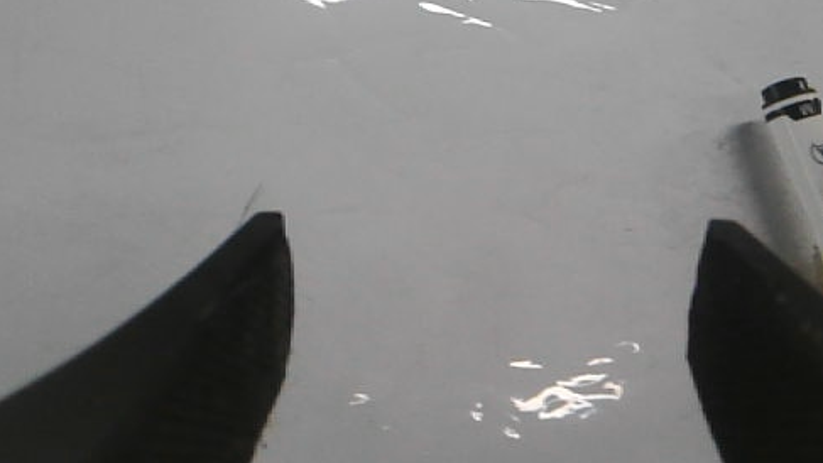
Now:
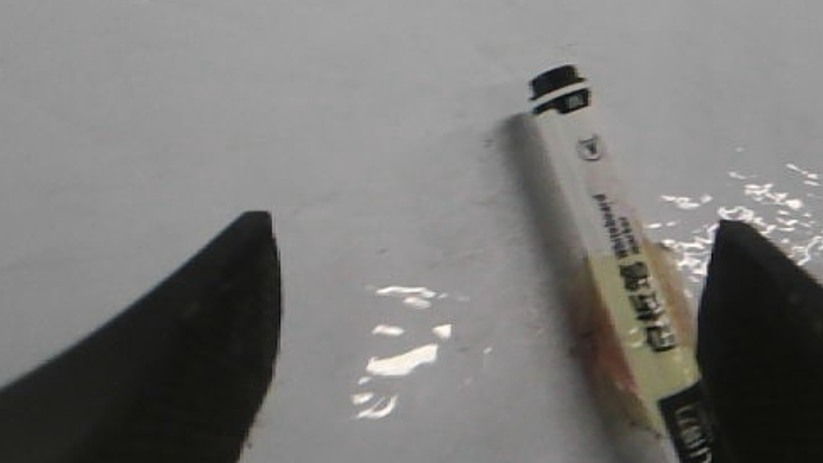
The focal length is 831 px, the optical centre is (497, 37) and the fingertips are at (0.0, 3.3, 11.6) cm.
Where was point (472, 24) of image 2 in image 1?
[703, 40]
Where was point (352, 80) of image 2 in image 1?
[600, 83]
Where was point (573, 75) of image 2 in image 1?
[804, 86]
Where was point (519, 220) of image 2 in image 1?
[751, 217]
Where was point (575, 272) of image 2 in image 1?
[804, 268]
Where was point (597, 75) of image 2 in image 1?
out of view
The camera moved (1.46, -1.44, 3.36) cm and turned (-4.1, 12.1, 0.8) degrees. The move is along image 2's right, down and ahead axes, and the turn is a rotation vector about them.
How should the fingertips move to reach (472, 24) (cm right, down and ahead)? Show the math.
Same point in image 1: (703, 40)
Lens distortion: small
Corrected for the turn = (703, 40) rotated by (4.1, -12.1, -0.8) degrees = (523, -21)
Disparity in x = 523 - 472 = 51 px
Pixels from centre = 523 - 497 = 26 px
Depth = (focal length · move right - pixels from centre · move ahead) / disparity = (831 · 1.46 - 26 · 3.36) / 51 = (1213.26 - 87.36) / 51 = 1125.9 / 51 = 22.1 cm
Right of the camera = (x - centre x) · depth / focal length = (472 - 497) · 22.1 / 831 = -0.7 cm
Down from the camera = (y - centre y) · depth / focal length = (24 - 37) · 22.1 / 831 = -0.3 cm
Offset = (right, down, depth) - fingertips = (-0.7, -0.3, 22.1) - (0.0, 3.3, 11.6) = (-0.7, -3.6, 10.5) cm
Between the fingers? no
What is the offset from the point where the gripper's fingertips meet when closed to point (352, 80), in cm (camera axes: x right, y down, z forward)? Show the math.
Same point in image 1: (600, 83)
Lens distortion: small
Corrected for the turn = (600, 83) rotated by (4.1, -12.1, -0.8) degrees = (424, 23)
Disparity in x = 424 - 352 = 72 px
Pixels from centre = 424 - 497 = -73 px
Depth = (focal length · move right - pixels from centre · move ahead) / disparity = (831 · 1.46 - (-73) · 3.36) / 72 = (1213.26 - (-245.28)) / 72 = 1458.54 / 72 = 20.3 cm
Right of the camera = (x - centre x) · depth / focal length = (352 - 497) · 20.3 / 831 = -3.5 cm
Down from the camera = (y - centre y) · depth / focal length = (80 - 37) · 20.3 / 831 = 1.1 cm
Offset = (right, down, depth) - fingertips = (-3.5, 1.1, 20.3) - (0.0, 3.3, 11.6) = (-3.5, -2.2, 8.7) cm
Between the fingers? no
